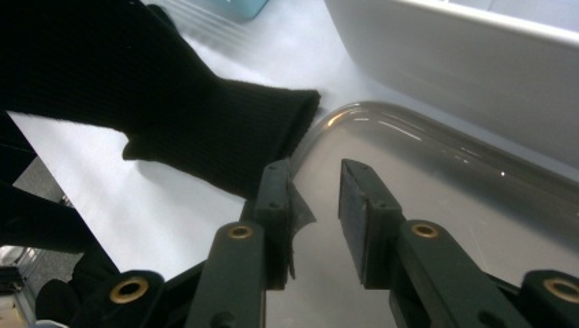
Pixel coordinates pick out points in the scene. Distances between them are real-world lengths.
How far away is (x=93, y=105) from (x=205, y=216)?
89mm

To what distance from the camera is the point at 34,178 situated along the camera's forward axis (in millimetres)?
1393

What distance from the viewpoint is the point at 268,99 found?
186 mm

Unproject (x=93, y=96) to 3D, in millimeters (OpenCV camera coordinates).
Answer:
(-107, -37, 161)

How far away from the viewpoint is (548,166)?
0.121 metres

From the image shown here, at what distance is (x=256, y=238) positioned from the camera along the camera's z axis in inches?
2.62

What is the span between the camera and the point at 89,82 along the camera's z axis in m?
0.154

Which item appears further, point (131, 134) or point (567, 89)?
point (131, 134)

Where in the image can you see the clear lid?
(437, 178)

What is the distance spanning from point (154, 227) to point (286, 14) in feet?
0.563

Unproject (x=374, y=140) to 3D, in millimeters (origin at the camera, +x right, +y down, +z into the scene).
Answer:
(45, -12, 154)

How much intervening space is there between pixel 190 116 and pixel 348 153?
0.115m

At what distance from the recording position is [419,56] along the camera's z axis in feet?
0.361

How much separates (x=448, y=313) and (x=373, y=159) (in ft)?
0.359

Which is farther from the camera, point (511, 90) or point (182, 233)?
point (182, 233)

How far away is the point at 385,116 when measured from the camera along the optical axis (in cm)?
15.5

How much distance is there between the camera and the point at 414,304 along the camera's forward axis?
0.064m

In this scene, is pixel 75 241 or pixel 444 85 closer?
pixel 444 85
